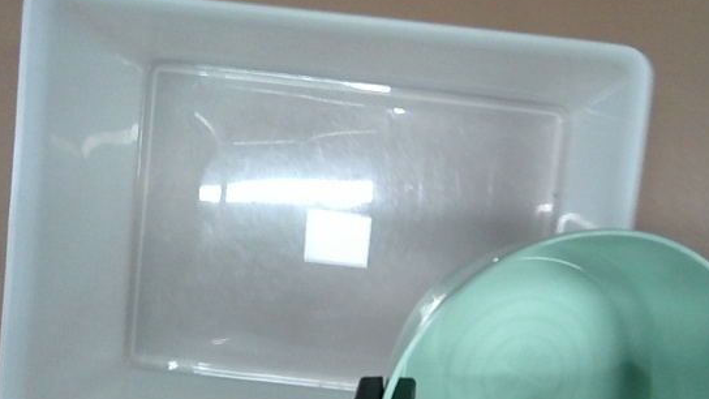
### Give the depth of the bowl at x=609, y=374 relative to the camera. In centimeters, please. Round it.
About 20 cm.

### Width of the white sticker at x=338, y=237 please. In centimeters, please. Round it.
About 5 cm.

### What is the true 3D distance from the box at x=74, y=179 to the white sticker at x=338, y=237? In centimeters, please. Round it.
About 16 cm.

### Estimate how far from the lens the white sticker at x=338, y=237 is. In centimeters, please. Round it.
About 36 cm.

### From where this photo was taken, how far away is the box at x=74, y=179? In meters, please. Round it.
About 0.29 m.

